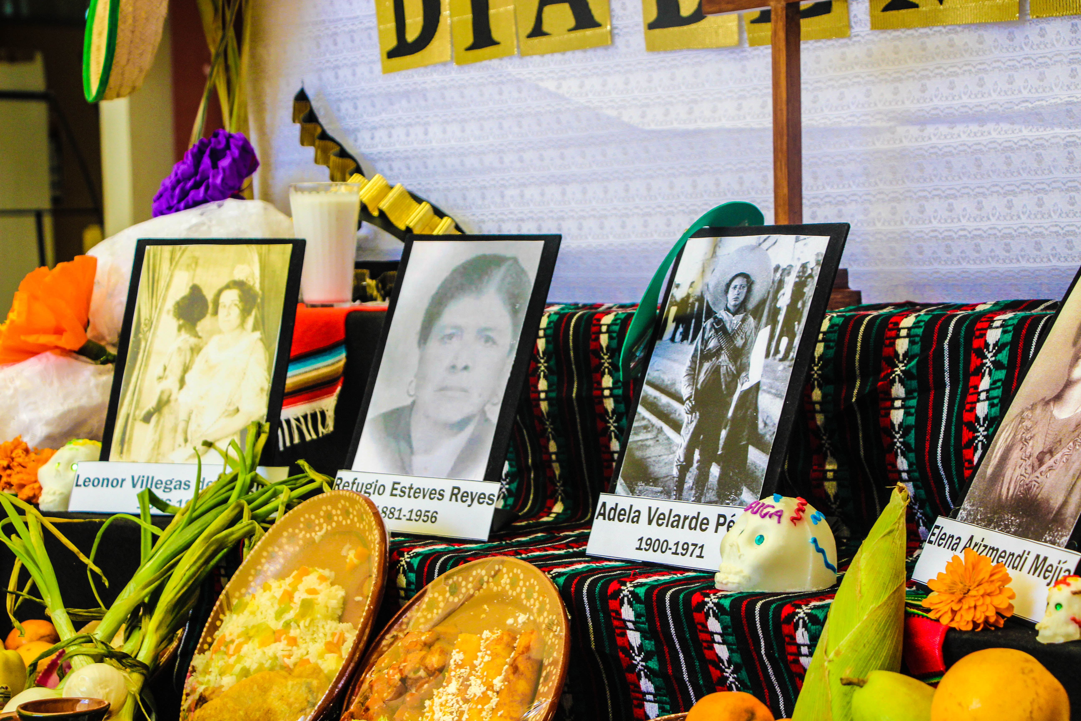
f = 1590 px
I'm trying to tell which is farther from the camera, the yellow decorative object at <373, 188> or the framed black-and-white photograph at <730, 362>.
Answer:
yellow decorative object
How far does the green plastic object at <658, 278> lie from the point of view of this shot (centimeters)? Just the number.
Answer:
150.9
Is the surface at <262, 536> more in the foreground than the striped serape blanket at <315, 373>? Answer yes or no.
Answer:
yes
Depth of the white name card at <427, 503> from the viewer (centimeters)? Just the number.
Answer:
153.5
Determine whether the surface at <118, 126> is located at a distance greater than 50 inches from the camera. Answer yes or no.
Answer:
yes
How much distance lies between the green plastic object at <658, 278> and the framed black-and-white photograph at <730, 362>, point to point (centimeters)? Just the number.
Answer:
12.5
